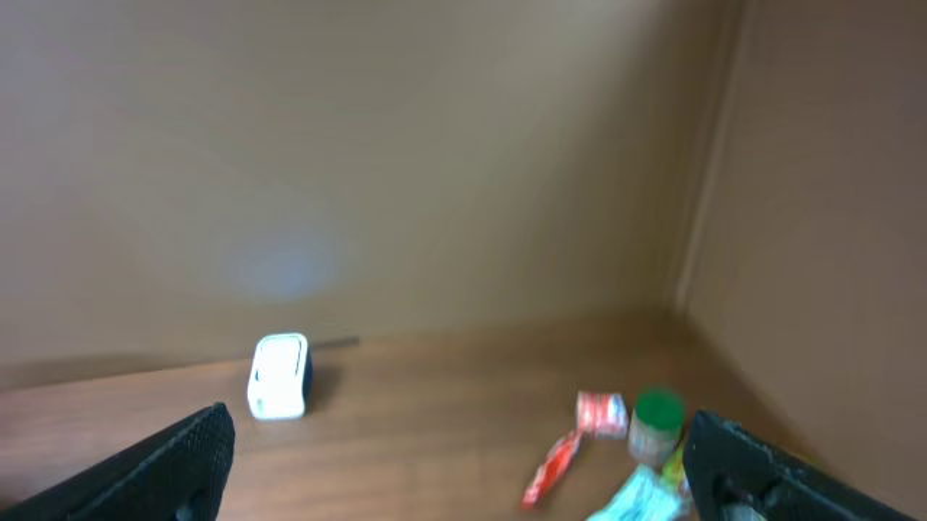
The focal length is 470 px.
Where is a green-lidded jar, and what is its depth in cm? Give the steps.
Location: (658, 418)
Opposite edges: (647, 463), (665, 390)
Span in pixels = sqrt((665 - 647)^2 + (463 - 390)^2) = 75 px
Physical span ≈ 10.9 cm
Distance = focal length * physical span / span in pixels = 470 * 10.9 / 75 = 68.3 cm
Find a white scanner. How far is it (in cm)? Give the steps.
Location: (281, 353)
Opposite edges: (279, 335), (279, 418)
Span in pixels = 418 - 335 = 83 px
Physical span ≈ 14.1 cm
Distance = focal length * physical span / span in pixels = 470 * 14.1 / 83 = 79.8 cm
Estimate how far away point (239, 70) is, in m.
0.67
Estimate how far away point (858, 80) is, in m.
0.58
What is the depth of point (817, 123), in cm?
64.3
